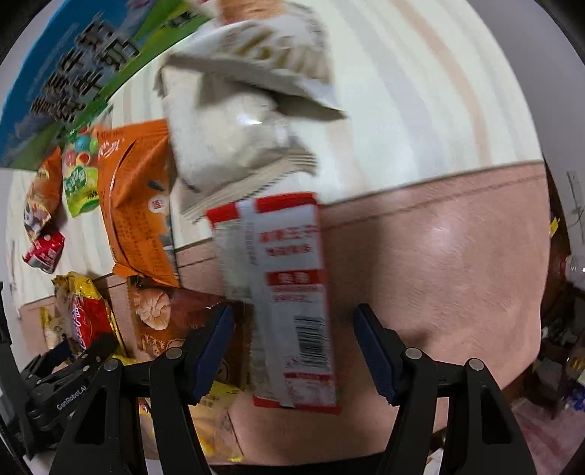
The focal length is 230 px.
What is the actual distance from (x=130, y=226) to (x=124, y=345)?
0.119 m

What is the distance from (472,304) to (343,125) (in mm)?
120

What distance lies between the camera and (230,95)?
8.8 centimetres

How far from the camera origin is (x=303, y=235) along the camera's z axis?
95 mm

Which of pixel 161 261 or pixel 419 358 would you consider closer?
pixel 419 358

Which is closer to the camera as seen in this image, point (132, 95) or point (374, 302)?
point (374, 302)

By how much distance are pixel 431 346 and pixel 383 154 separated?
10.7 cm

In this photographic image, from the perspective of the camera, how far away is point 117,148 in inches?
3.79

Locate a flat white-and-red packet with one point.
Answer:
[287, 293]

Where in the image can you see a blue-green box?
(70,76)

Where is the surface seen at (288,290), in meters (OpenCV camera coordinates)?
(-0.002, 0.022, 0.097)

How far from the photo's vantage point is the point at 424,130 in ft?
0.315

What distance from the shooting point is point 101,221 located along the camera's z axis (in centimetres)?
14.4

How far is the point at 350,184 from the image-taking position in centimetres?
10.4

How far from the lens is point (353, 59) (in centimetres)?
10.0

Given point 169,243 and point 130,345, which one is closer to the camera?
point 169,243

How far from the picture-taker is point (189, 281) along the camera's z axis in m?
0.115

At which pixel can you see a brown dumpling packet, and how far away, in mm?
(170,312), 114 mm

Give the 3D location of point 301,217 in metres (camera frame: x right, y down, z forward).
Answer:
(0.004, -0.008, 0.095)

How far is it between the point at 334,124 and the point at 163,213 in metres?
0.101
